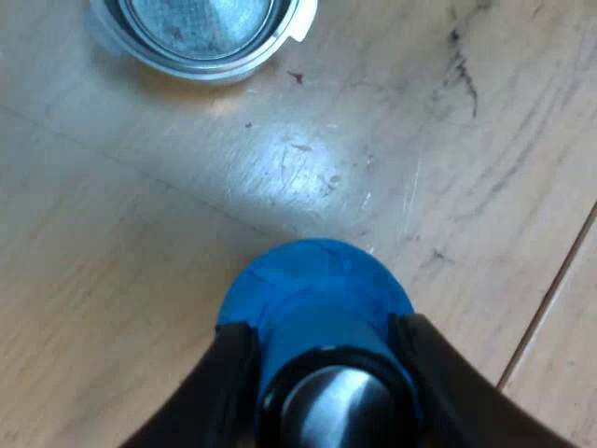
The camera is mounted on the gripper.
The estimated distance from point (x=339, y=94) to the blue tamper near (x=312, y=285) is 9.4cm.
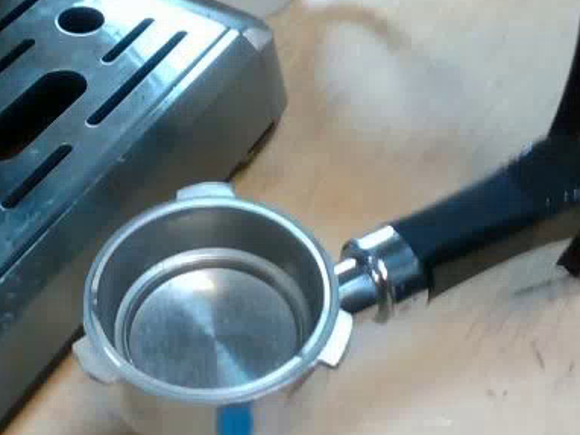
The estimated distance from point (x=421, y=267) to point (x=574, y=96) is 8.9cm.
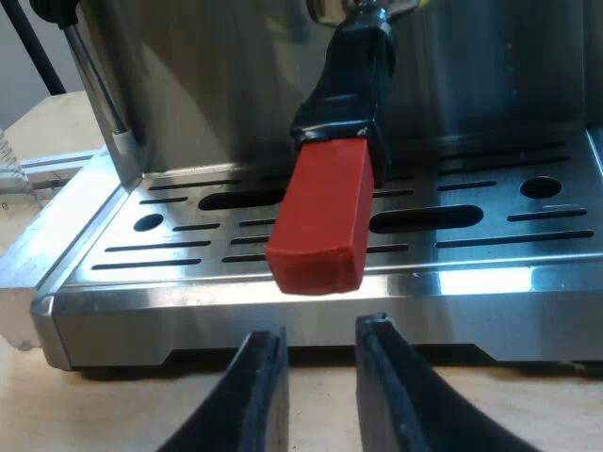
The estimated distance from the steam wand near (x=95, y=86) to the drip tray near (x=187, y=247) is 12.5cm.
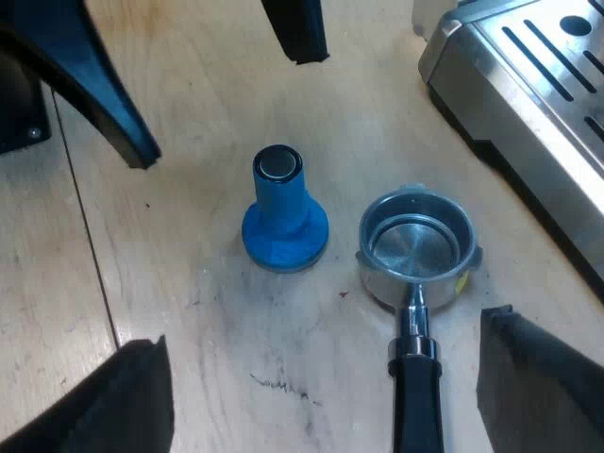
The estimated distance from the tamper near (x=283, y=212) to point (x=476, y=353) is 12.4cm.
